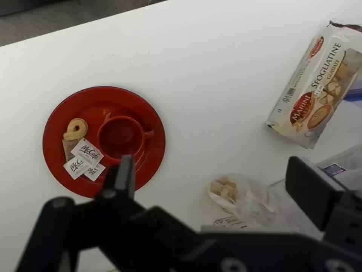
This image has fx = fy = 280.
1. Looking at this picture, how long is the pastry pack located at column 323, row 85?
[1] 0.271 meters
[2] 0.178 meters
1
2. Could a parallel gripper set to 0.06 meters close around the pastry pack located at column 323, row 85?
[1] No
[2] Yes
1
